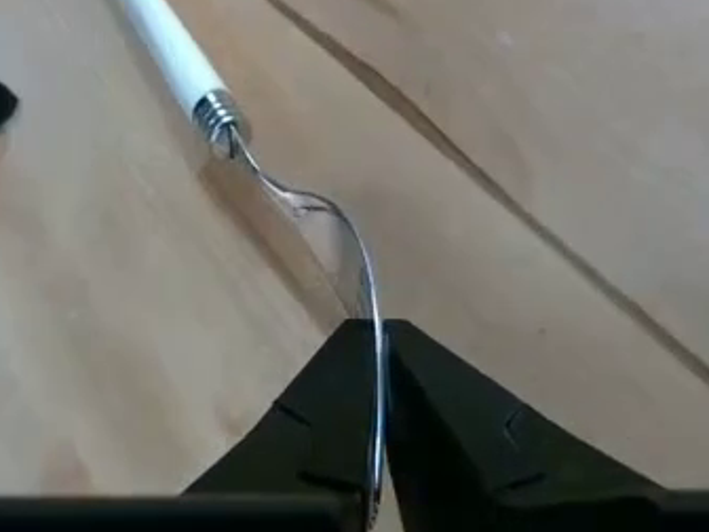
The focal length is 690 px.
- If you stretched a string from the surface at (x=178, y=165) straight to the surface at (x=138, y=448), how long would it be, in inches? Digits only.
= 2.9
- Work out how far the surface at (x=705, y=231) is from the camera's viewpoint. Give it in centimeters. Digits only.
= 10.0
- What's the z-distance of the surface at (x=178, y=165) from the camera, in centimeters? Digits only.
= 16.7
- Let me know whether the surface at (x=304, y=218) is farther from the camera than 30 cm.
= Nope.
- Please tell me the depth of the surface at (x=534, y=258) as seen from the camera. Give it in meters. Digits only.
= 0.115
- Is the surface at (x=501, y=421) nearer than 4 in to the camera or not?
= Yep.
